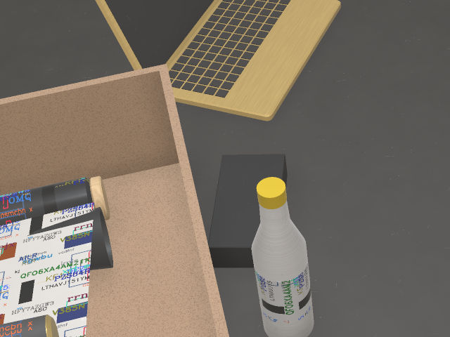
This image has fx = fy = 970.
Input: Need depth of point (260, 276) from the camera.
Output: 1.06 m
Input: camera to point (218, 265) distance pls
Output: 1.23 m
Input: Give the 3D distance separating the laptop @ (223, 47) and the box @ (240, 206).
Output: 0.38 m
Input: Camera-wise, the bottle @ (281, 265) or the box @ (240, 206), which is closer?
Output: the bottle
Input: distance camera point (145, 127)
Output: 1.32 m
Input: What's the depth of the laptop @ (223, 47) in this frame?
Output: 1.54 m
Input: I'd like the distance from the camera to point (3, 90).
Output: 1.55 m
